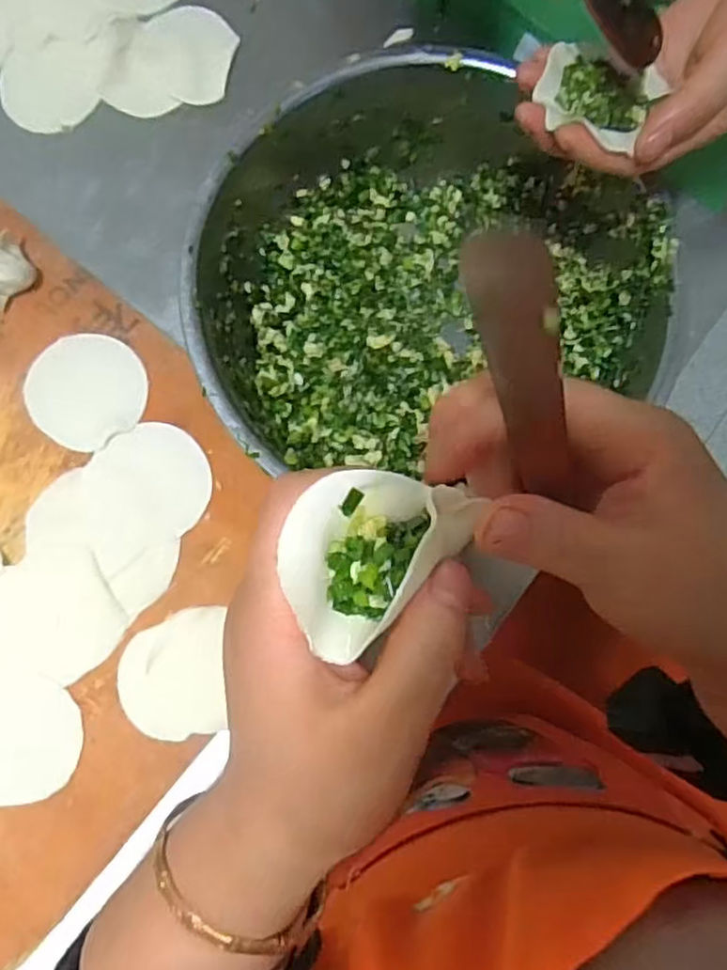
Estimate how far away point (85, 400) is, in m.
0.445
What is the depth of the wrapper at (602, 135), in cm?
33.3
